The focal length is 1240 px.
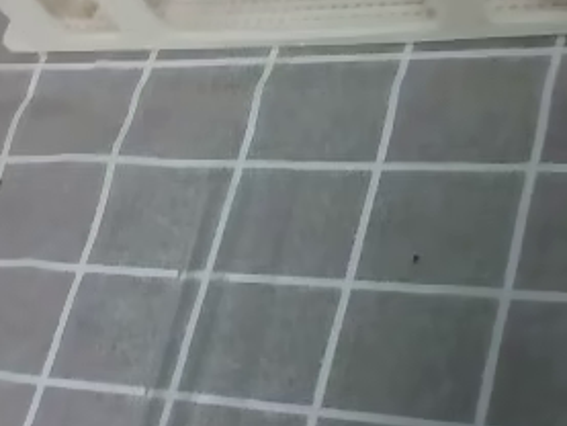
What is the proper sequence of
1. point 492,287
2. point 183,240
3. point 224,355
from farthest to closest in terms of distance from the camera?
point 183,240 → point 224,355 → point 492,287

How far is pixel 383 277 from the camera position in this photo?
0.35m

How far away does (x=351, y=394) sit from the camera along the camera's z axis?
332 millimetres

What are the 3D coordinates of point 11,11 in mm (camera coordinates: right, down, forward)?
(-91, -67, 432)

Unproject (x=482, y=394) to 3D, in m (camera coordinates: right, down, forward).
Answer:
(0.051, 0.046, 0.316)

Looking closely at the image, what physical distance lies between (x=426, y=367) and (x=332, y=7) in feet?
0.42

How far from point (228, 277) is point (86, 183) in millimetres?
70

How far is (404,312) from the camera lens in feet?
1.11

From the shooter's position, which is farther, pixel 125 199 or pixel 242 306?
pixel 125 199

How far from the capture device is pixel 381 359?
333mm

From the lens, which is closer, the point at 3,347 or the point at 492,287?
the point at 492,287

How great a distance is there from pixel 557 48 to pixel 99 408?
0.554ft

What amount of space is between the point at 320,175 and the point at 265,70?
0.158 feet

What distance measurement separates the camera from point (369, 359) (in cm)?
33.5

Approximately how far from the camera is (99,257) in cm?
39.5

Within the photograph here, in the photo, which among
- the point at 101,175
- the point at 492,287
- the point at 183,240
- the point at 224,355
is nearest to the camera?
the point at 492,287

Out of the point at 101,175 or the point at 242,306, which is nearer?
the point at 242,306

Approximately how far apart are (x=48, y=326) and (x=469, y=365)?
5.51 inches

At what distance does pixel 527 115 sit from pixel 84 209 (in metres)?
0.15

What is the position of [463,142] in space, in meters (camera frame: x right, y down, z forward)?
(0.051, -0.020, 0.357)

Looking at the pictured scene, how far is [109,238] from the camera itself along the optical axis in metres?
0.40

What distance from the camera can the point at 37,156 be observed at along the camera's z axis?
0.43 m

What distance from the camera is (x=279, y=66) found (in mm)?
401
